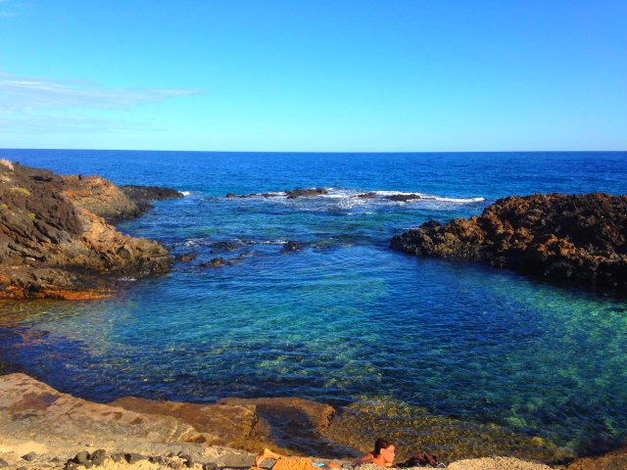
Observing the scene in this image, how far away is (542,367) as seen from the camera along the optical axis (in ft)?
46.5

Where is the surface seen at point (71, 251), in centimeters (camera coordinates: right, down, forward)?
(-1305, 87, 2438)

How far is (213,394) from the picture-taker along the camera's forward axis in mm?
12562

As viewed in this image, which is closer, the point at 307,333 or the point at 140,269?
the point at 307,333

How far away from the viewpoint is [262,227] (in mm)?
39250

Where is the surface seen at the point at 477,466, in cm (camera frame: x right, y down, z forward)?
(321, 454, 888)

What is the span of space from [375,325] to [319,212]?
3027cm

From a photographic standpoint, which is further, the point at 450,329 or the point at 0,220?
the point at 0,220

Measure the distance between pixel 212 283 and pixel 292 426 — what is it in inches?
520

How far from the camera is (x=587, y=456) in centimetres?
1009

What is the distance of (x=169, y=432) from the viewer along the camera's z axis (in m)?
10.2

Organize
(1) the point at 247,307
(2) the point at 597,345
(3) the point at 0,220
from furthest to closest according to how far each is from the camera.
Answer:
(3) the point at 0,220
(1) the point at 247,307
(2) the point at 597,345

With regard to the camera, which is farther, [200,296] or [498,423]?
[200,296]

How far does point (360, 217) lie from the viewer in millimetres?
43844

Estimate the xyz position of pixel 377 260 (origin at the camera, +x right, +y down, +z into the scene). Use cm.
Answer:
(399, 161, 2814)

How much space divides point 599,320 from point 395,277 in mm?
9492

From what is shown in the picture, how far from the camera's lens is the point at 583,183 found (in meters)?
73.4

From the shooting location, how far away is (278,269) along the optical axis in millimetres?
25781

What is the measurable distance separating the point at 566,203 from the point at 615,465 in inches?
946

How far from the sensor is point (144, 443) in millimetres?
9648

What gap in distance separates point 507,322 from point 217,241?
844 inches

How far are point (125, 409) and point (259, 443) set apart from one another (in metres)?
3.52

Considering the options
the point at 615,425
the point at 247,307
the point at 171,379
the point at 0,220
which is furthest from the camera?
the point at 0,220
